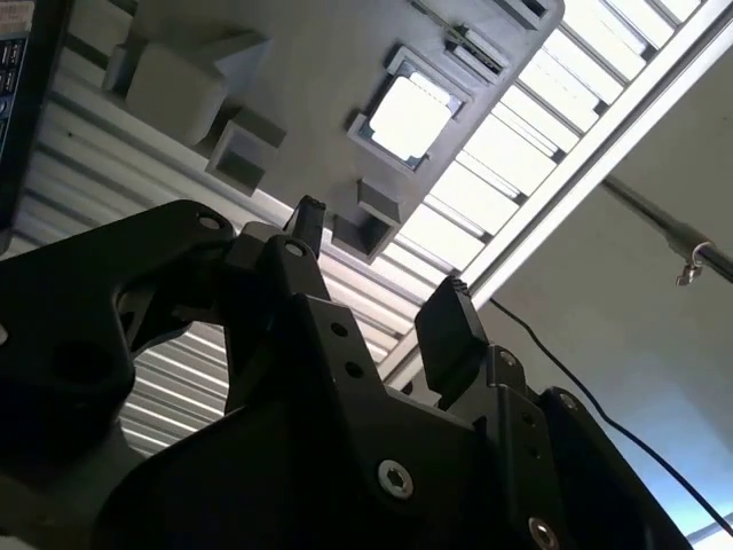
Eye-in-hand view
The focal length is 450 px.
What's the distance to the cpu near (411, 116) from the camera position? 28.9 centimeters
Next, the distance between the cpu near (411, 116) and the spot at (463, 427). 24.1 centimeters
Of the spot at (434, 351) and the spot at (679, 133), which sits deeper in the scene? The spot at (679, 133)
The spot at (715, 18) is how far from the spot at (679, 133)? 104.6 centimeters
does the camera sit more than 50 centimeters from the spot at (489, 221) No
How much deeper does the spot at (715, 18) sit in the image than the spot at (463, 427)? 19.3 centimeters
